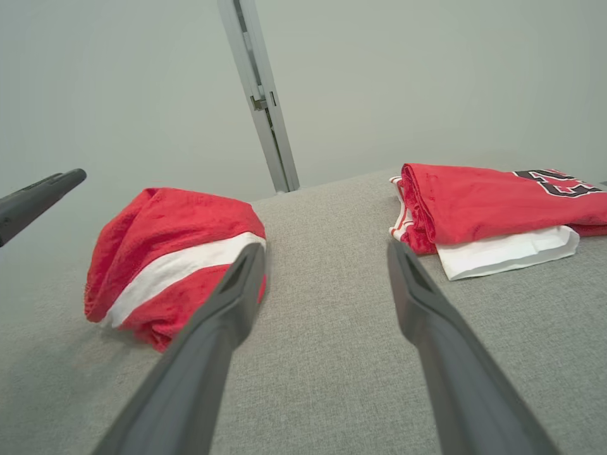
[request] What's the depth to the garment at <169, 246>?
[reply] About 294mm.
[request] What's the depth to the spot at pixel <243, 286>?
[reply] About 90mm.
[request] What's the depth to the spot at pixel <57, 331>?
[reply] About 342mm.
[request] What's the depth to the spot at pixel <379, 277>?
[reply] About 301mm.
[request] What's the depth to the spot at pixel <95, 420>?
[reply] About 245mm.
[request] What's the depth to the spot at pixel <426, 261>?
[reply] About 304mm.
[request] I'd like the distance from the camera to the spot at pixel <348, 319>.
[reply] About 268mm.
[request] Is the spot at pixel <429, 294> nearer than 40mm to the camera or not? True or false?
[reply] False.
